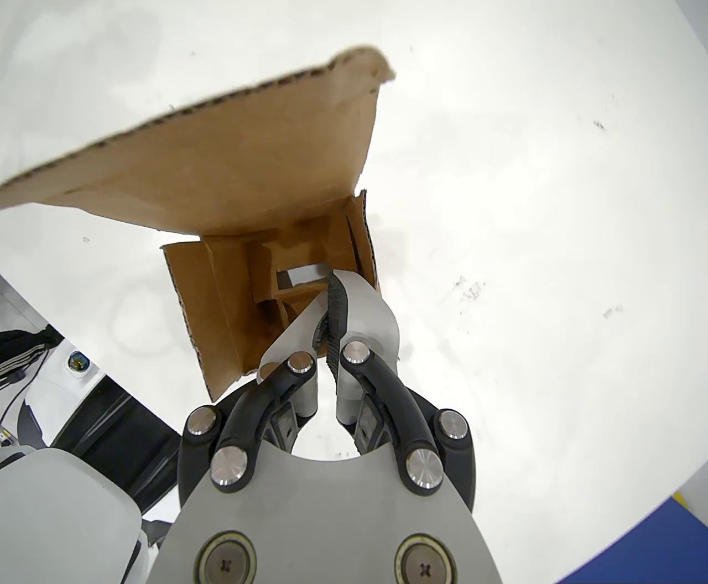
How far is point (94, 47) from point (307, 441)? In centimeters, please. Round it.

37 cm

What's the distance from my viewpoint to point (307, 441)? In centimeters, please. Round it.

25 cm

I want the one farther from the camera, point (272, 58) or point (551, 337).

Point (551, 337)

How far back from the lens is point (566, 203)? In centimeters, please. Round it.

20 cm

